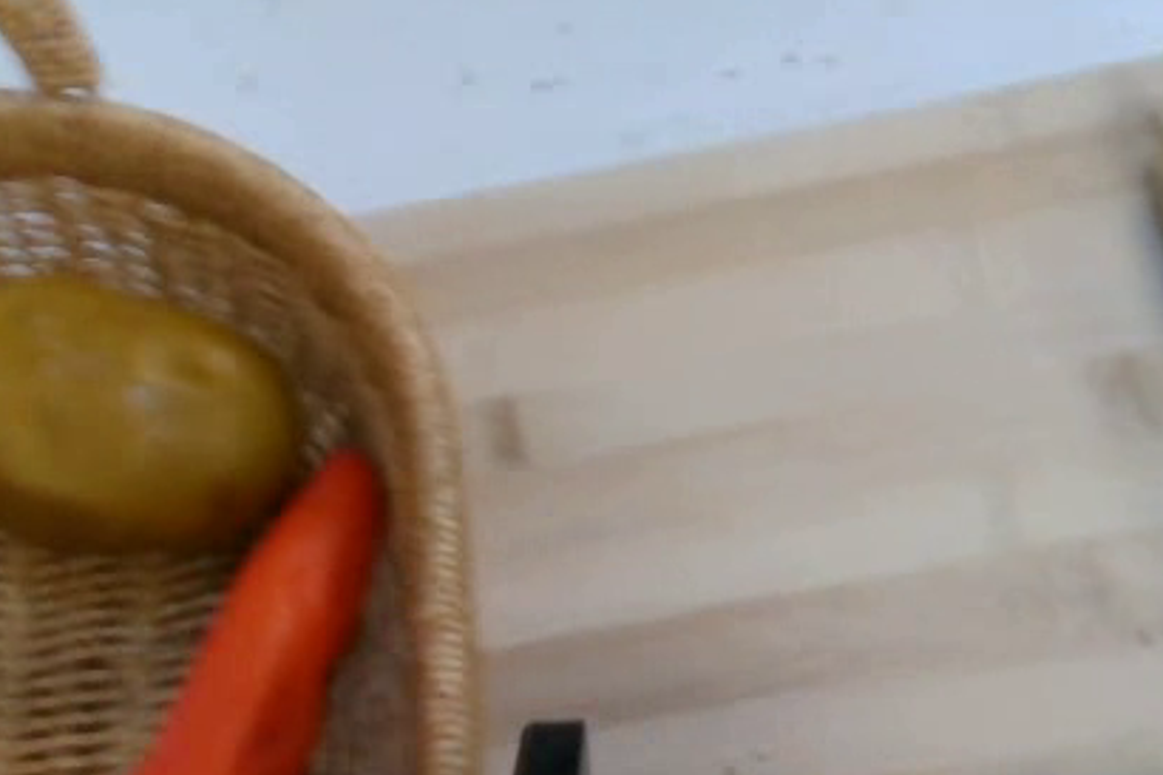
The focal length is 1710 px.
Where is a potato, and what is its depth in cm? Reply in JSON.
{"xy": [86, 415], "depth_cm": 36.9}
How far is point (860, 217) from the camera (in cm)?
45.2
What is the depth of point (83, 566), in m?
0.413
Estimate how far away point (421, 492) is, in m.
0.330
